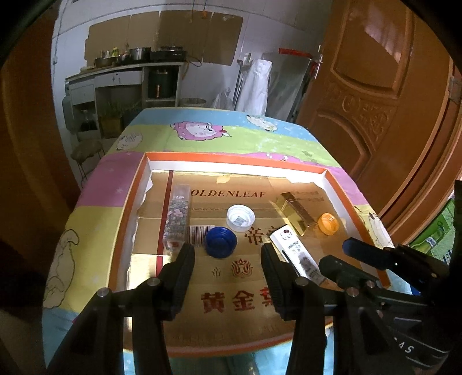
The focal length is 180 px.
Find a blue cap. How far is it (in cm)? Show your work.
Pixel: (220, 240)
Endpoints: (220, 226), (220, 258)
Size in pixels = 258 - 226 = 32 px
Physical size ≈ 3.0 cm
Distance = focal length * physical size / size in pixels = 180 * 3.0 / 32 = 16.9 cm
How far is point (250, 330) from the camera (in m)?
0.123
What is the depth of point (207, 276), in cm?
15.0
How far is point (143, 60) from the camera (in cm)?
102.3
